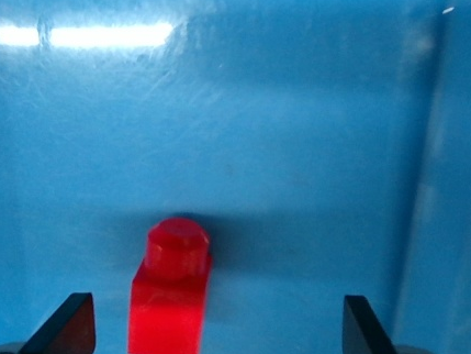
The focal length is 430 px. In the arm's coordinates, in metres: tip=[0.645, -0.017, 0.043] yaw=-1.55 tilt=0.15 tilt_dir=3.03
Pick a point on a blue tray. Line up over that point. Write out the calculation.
Blue tray: pixel (299, 72)
Spot straight below the gripper: (225, 266)
Gap right in the picture ≈ 0.034 m
Gap up in the picture ≈ 0.092 m
Picture right, in the arm's axes = (cos(yaw), sin(yaw)) = (cos(-1.55), sin(-1.55)) = (0.021, -1.000)
Picture up, in the arm's axes = (-sin(yaw), cos(yaw)) = (1.000, 0.021)
Move = gap right × picture right + gap up × picture up = 0.034 × (0.021, -1.000) + 0.092 × (1.000, 0.021) = (0.093, -0.032) m
Target = tip + move = (0.645, -0.017) + (0.093, -0.032) = (0.738, -0.049) m
Distance to move = √(0.093² + (-0.032)²) = 0.098 m
Already lined up (within 0.02 m)? 0.098 ≥ 0.02, so no
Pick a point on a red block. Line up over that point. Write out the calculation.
Red block: pixel (169, 284)
Spot straight below the gripper: (225, 266)
Gap right in the picture ≈ -0.022 m
Gap up in the picture ≈ 0.007 m, after correcting for the viewing angle (in raw pixels, the point is below the landing spot)
Picture right, in the arm's axes = (cos(yaw), sin(yaw)) = (cos(-1.55), sin(-1.55)) = (0.021, -1.000)
Picture up, in the arm's axes = (-sin(yaw), cos(yaw)) = (1.000, 0.021)
Move = gap right × picture right + gap up × picture up = -0.022 × (0.021, -1.000) + 0.007 × (1.000, 0.021) = (0.007, 0.022) m
Target = tip + move = (0.645, -0.017) + (0.007, 0.022) = (0.652, 0.005) m
Distance to move = √(0.007² + 0.022²) = 0.023 m
Already lined up (within 0.02 m)? 0.023 ≥ 0.02, so no
